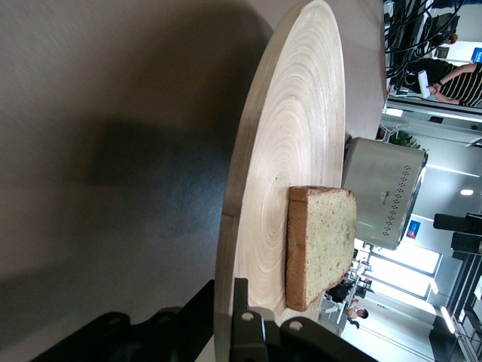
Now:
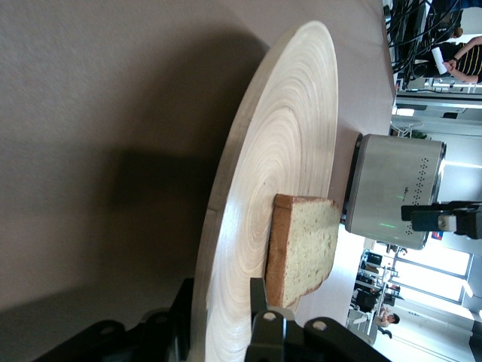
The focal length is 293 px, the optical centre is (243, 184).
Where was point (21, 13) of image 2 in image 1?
[74, 39]
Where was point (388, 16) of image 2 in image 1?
[388, 24]
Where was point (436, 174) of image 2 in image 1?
[416, 181]
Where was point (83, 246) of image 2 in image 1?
[103, 240]
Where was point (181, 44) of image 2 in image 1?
[199, 58]
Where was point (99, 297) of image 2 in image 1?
[112, 284]
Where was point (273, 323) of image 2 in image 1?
on the gripper
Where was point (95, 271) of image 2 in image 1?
[111, 261]
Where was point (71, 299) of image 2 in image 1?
[90, 285]
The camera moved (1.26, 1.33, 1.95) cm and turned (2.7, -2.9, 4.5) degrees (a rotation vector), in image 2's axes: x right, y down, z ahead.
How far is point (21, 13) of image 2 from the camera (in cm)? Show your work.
Match in image 1: (74, 39)
Lens distortion: small
Without the rotation = (74, 39) rotated by (-2.7, 2.9, -4.5) degrees = (87, 72)
Shift in x = 87 - 21 = 66 px
Pixels from centre = 87 - 243 = -156 px
Depth = (focal length * move right - pixels from centre * move ahead) / shift = (293 * 1.26 - (-156) * 1.95) / 66 = (369.18 - (-304.2)) / 66 = 673.38 / 66 = 10.2 cm
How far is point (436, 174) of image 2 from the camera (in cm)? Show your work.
Match in image 1: (416, 181)
Lens distortion: small
Without the rotation = (416, 181) rotated by (-2.7, 2.9, -4.5) degrees = (436, 180)
Shift in y = 180 - 174 = 6 px, too small to triangulate
Depth by eye ≈ 59.8 cm
